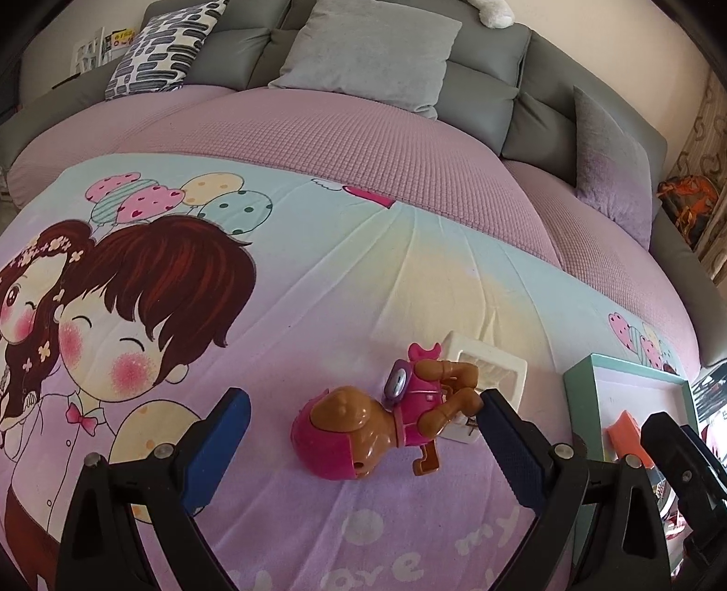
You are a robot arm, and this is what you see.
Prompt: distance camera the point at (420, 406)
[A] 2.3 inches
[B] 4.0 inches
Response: B

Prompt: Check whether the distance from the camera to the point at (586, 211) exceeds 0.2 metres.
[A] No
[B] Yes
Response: B

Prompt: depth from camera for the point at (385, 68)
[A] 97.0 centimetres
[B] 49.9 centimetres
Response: B

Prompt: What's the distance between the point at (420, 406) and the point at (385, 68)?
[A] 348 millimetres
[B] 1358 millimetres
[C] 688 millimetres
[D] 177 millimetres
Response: C

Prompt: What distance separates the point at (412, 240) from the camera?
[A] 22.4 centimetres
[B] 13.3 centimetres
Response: A

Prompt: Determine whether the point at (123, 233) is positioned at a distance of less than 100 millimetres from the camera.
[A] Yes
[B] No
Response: B

